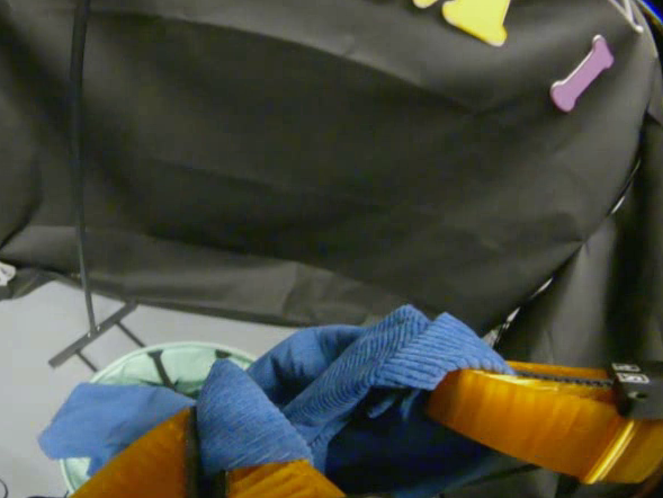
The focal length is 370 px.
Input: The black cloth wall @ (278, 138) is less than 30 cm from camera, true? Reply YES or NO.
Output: NO
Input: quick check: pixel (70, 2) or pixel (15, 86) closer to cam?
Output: Pixel (70, 2)
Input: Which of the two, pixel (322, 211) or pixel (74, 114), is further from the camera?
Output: Pixel (322, 211)
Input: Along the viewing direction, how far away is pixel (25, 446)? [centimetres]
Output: 42.1 cm
